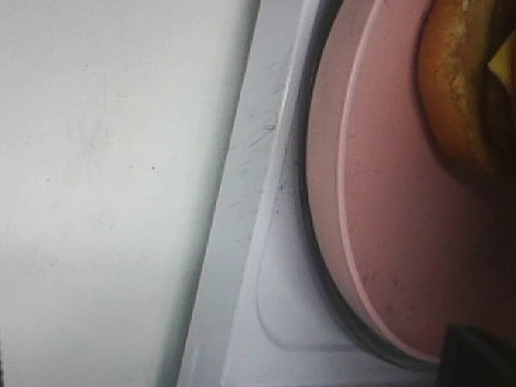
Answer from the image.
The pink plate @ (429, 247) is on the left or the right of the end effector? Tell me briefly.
Relative to the gripper, the pink plate @ (429, 247) is on the right.
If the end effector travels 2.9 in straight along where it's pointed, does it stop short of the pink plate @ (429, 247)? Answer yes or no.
Yes.
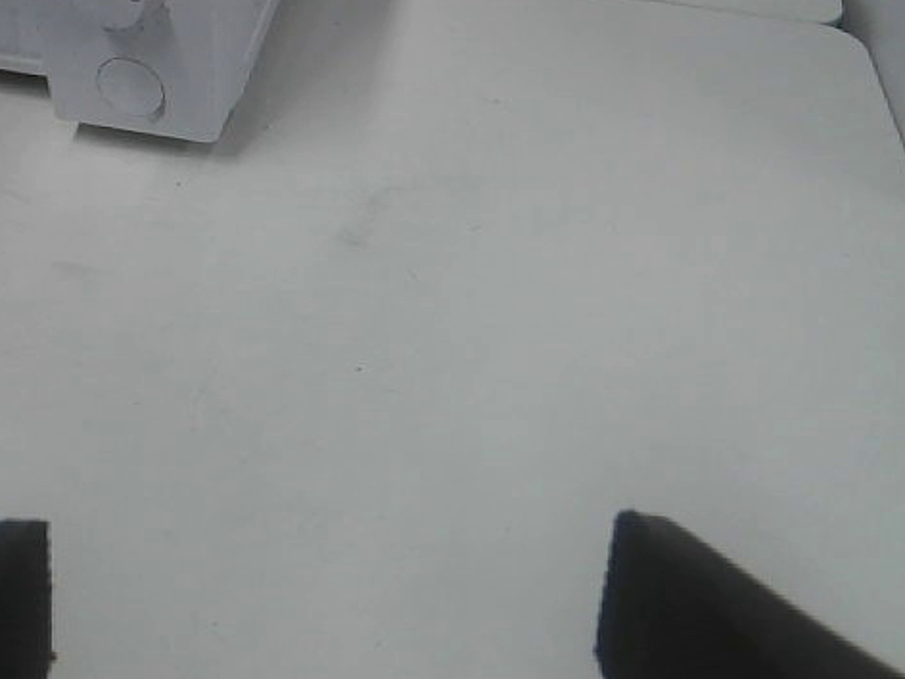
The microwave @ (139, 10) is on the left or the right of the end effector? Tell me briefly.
Relative to the gripper, the microwave @ (139, 10) is on the left.
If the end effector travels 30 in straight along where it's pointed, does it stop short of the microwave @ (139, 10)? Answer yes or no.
No.
